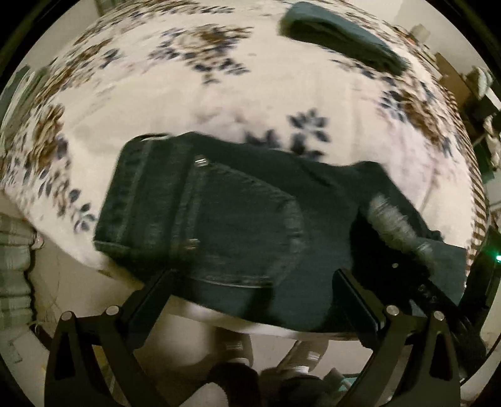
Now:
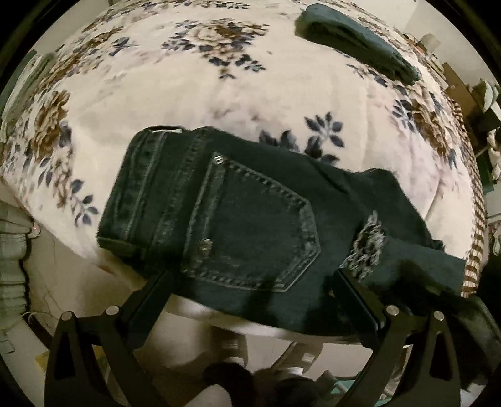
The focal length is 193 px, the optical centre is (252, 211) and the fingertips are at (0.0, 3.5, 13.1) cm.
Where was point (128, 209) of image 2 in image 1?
[119, 214]
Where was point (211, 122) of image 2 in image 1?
[195, 127]
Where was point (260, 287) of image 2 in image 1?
[248, 284]
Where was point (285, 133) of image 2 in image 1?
[269, 132]
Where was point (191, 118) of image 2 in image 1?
[177, 125]
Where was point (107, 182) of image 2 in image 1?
[102, 191]
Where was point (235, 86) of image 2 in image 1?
[218, 90]
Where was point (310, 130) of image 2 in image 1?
[294, 127]
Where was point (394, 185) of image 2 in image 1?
[383, 177]
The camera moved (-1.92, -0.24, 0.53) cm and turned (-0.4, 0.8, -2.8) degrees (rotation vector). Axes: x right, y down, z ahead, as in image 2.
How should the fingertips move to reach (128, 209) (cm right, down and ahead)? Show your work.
In image 1: (119, 214)
Lens distortion: too large to triangulate
Depth by eye: about 16.3 cm
Right of the camera: about -12.4 cm
Down from the camera: about -0.2 cm
Offset = (right, down, depth) - fingertips = (-12.4, -0.2, 16.3) - (0.0, 3.5, 13.1) = (-12.4, -3.7, 3.2) cm
Between the fingers? no
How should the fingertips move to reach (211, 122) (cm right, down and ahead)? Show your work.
In image 1: (195, 127)
Lens distortion: too large to triangulate
Depth by eye: about 22.5 cm
Right of the camera: about -5.4 cm
Down from the camera: about -11.4 cm
Offset = (right, down, depth) - fingertips = (-5.4, -11.4, 22.5) - (0.0, 3.5, 13.1) = (-5.4, -14.9, 9.4) cm
Between the fingers? no
